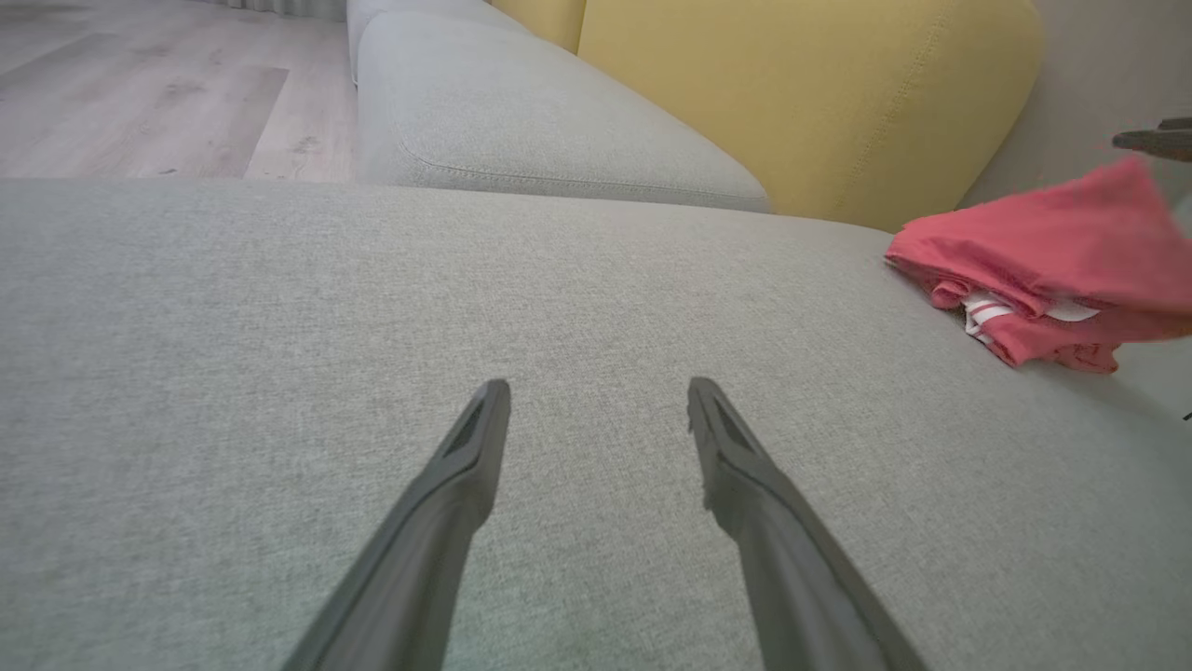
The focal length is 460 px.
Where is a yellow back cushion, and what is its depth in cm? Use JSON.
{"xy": [792, 93], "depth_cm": 69.2}
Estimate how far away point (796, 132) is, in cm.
68.9
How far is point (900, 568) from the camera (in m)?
0.162
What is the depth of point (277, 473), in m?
0.131
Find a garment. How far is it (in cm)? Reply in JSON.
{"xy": [1051, 269], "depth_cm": 30.8}
